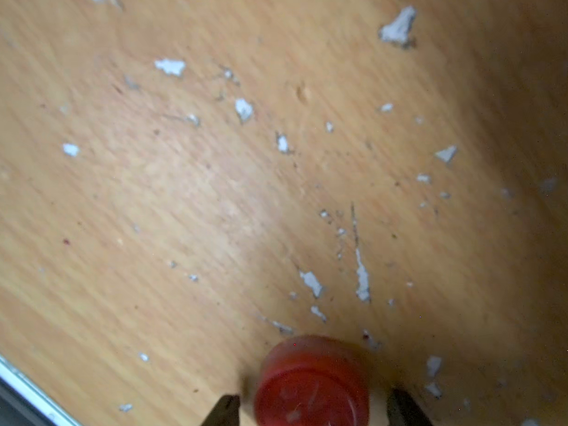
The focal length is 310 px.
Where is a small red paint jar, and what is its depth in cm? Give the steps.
Pixel: (311, 398)
Opposite edges: (254, 397), (368, 397)
Size in pixels = 368 - 254 = 114 px
Real size ≈ 3.2 cm
Depth = focal length · real size / size in pixels = 310 · 3.2 / 114 = 8.7 cm
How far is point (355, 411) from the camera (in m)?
0.08
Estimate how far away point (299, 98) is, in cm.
7.4
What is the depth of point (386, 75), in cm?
7.1
